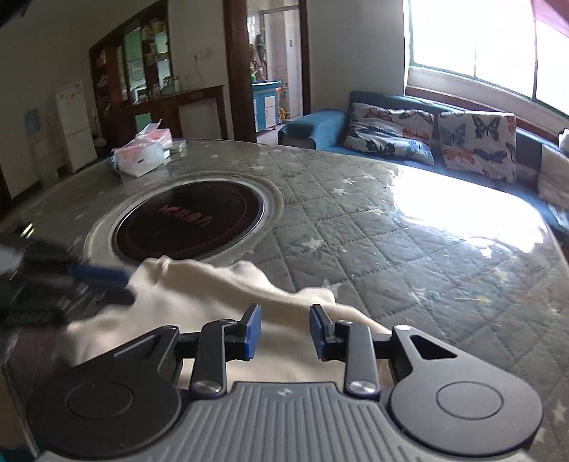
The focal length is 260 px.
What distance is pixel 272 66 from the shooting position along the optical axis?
364.0cm

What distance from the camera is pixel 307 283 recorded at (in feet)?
0.82

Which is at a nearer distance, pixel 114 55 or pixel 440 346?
pixel 440 346

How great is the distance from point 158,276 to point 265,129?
3.51 m

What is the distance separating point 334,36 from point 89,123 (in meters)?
4.17

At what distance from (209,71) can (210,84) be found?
0.15 m

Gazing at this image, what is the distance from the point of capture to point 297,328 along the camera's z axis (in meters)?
0.20

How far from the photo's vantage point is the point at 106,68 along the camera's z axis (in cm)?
275.1

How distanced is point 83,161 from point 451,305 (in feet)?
15.44

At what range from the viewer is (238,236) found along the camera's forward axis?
1.067 feet

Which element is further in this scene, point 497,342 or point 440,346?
point 497,342

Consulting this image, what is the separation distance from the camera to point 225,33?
1880 millimetres

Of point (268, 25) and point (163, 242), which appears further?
point (268, 25)

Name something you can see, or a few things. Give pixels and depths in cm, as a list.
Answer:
- tissue box (146, 153): 51.8 cm

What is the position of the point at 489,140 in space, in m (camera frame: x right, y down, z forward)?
(1.368, -0.721, 1.263)

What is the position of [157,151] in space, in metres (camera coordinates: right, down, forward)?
(-0.299, -0.227, 0.542)

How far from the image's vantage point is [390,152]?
146.1 centimetres

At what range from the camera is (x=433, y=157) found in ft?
4.90
